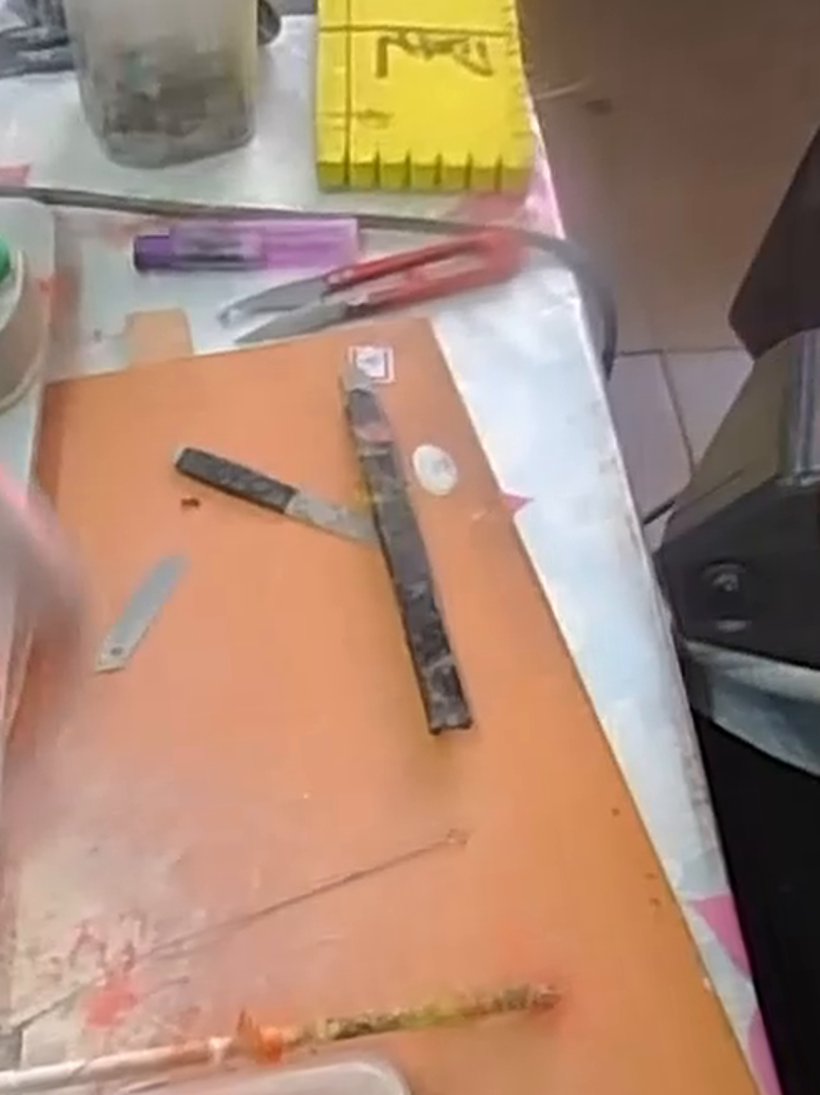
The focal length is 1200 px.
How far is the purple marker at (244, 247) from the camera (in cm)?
42.3
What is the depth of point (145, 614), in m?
0.347
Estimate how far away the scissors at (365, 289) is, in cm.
42.3
